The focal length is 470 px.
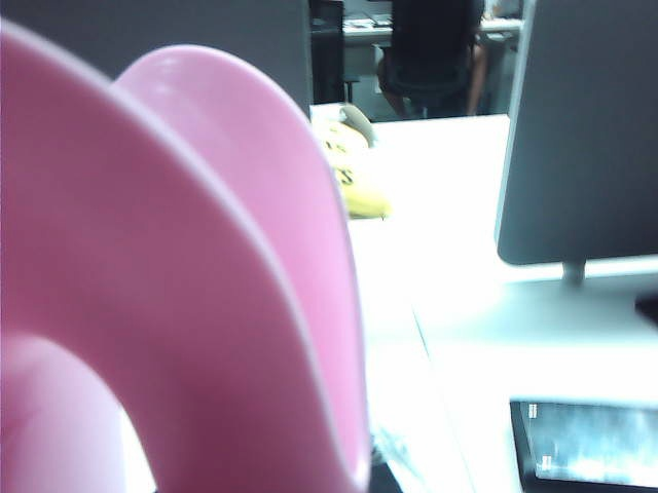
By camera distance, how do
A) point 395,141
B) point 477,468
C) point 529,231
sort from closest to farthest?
point 477,468, point 529,231, point 395,141

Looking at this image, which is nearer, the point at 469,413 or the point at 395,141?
the point at 469,413

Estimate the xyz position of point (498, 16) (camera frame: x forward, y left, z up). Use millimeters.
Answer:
(4024, -1397, 1956)

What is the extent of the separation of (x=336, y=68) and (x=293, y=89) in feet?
9.401

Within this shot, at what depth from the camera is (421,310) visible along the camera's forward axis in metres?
0.526

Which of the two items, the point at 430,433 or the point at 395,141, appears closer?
the point at 430,433

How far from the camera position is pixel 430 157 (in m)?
0.988

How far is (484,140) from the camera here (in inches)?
42.20

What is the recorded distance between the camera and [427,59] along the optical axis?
120.89 inches

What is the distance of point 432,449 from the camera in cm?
36.9

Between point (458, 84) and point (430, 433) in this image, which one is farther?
point (458, 84)

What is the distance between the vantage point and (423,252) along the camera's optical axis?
0.645 m

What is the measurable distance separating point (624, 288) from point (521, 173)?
195 mm

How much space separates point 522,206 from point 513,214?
0.48 inches

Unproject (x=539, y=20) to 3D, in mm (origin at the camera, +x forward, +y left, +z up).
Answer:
(427, -186, 205)

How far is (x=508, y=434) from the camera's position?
0.377m

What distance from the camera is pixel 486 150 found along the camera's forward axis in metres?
1.012

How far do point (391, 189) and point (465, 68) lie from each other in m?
2.555

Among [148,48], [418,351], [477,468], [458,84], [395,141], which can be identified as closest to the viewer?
[477,468]

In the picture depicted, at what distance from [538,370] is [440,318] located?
0.110 m

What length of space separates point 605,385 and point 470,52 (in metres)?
3.016

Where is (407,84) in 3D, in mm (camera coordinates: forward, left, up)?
(3157, -490, 1082)

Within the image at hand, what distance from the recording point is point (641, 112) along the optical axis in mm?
470
